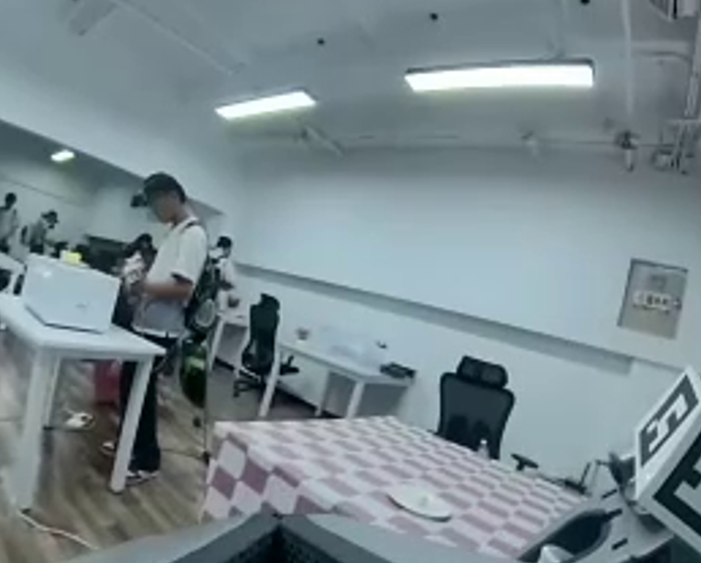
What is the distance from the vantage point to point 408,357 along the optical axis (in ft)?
12.870

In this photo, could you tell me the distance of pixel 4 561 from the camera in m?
0.856

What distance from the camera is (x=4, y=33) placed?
2753 mm

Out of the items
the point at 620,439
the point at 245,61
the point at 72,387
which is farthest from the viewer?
the point at 245,61

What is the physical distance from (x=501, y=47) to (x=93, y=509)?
3.821m

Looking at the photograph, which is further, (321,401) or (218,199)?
(218,199)

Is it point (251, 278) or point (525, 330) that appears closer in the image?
point (525, 330)

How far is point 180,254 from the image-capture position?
1.899m

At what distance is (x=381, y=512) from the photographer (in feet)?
2.554

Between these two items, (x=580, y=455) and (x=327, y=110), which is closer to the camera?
(x=580, y=455)

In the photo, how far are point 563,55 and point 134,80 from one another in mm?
4191

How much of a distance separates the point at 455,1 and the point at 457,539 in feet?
10.183

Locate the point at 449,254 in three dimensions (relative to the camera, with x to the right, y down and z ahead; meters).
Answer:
(0.930, -0.258, 3.895)

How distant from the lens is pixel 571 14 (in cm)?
238.4

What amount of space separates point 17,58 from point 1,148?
136.2 cm

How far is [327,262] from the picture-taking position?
14.959 feet

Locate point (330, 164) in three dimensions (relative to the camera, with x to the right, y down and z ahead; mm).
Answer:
(-217, -1386, 4811)

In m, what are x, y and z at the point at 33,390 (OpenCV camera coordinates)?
(-1.138, 0.388, 1.176)

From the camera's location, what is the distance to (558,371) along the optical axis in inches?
128.08

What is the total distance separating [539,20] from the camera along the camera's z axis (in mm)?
2528

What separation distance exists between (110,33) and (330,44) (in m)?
2.335

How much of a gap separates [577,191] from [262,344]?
126.24 inches

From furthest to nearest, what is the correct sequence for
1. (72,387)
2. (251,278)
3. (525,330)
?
(251,278)
(525,330)
(72,387)
